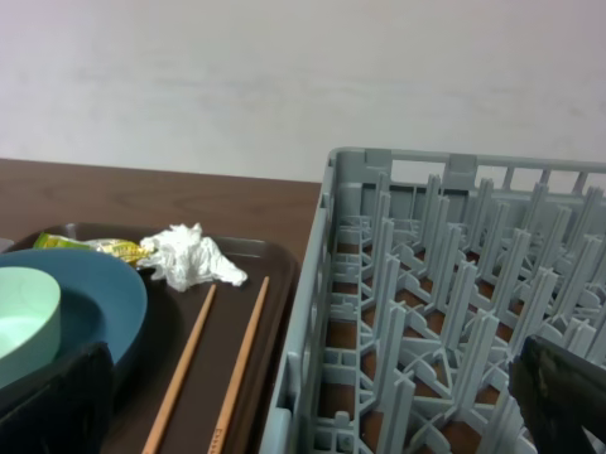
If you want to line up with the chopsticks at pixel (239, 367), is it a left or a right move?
left

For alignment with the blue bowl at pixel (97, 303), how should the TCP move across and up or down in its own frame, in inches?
7.1 inches left, 5.3 inches down

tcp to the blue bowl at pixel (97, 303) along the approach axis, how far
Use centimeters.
21.8 centimeters

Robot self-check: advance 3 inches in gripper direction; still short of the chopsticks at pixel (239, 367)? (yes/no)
yes

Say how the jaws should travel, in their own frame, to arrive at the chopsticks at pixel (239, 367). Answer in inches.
2.0 inches left, 6.0 inches down, 6.3 inches forward

